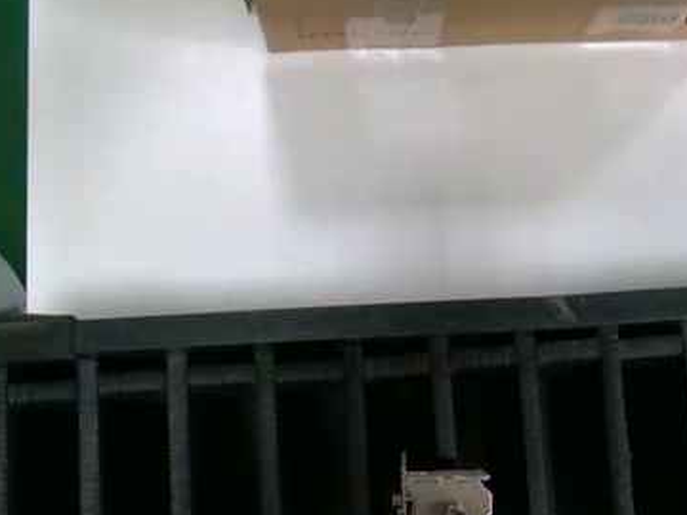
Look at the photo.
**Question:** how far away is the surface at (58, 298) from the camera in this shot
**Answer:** Approximately 0.465 metres.

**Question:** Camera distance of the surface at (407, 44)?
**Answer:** Approximately 0.490 metres.

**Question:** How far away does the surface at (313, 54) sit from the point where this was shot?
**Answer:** Approximately 0.497 metres.

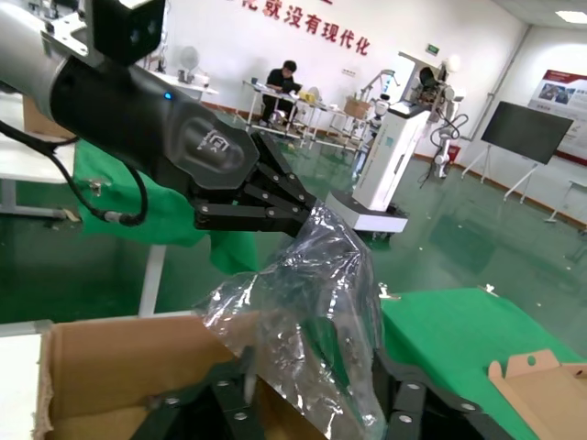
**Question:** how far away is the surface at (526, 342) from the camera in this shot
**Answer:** Approximately 1.048 metres.

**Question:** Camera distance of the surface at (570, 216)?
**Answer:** Approximately 6.587 metres.

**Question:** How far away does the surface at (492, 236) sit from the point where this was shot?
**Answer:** Approximately 4.656 metres.

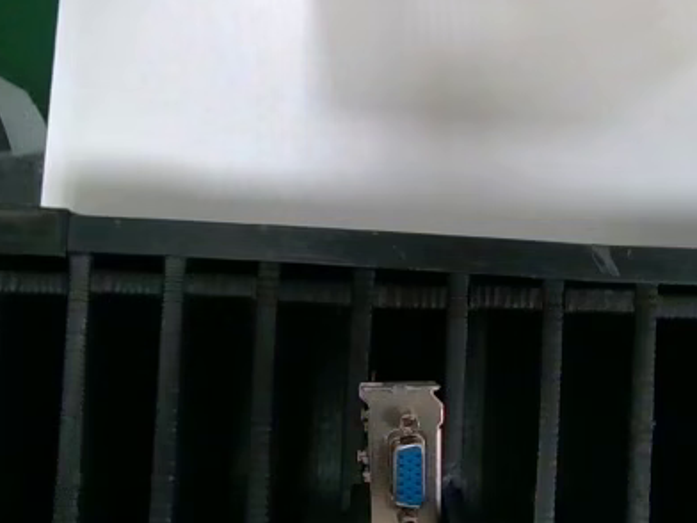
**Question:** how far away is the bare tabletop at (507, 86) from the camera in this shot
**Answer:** Approximately 0.409 metres.

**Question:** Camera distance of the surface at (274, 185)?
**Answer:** Approximately 0.408 metres.

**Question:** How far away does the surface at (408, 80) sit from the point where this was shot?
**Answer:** Approximately 0.410 metres.

